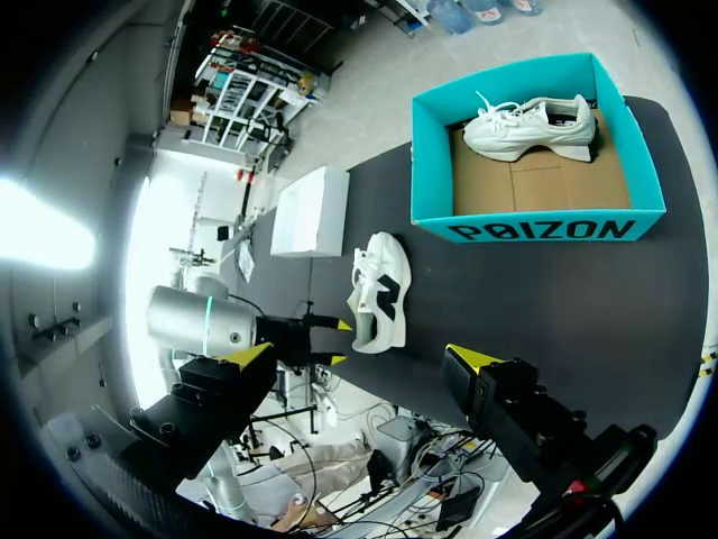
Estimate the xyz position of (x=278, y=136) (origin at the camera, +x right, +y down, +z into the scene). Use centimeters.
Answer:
(-141.7, -220.8, 348.5)

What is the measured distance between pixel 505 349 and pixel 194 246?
4.644 meters

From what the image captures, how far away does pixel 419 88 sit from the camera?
1.555 m

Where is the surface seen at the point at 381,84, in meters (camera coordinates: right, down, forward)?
(0.211, -1.836, 1.909)

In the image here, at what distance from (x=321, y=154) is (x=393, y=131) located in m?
1.123

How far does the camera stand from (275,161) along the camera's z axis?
3441 millimetres

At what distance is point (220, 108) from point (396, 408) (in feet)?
14.878

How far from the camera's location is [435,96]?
374mm

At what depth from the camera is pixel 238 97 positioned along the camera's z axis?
2588 mm

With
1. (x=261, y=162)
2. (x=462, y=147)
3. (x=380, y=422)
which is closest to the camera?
(x=462, y=147)

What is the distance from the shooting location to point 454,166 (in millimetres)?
473

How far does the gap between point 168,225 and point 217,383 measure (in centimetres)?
492.6

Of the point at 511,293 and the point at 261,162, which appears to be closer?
the point at 511,293

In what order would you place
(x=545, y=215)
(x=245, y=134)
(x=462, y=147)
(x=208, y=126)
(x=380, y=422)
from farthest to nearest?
1. (x=245, y=134)
2. (x=208, y=126)
3. (x=380, y=422)
4. (x=462, y=147)
5. (x=545, y=215)

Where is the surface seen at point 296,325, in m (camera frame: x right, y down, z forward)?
(-0.107, 0.100, 0.376)

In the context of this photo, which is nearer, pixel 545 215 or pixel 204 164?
pixel 545 215

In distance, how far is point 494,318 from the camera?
1.299 ft

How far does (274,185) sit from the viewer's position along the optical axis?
356.7 centimetres

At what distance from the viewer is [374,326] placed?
556mm

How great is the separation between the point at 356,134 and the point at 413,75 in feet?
2.728

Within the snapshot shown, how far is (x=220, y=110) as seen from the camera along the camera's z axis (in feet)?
9.140

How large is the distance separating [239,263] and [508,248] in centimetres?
169.1

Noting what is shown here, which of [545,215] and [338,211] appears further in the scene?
[338,211]
